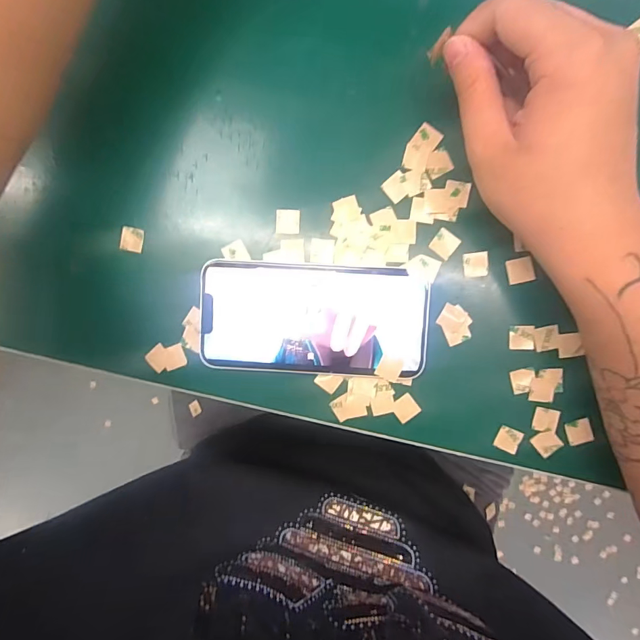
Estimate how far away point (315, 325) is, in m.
0.264
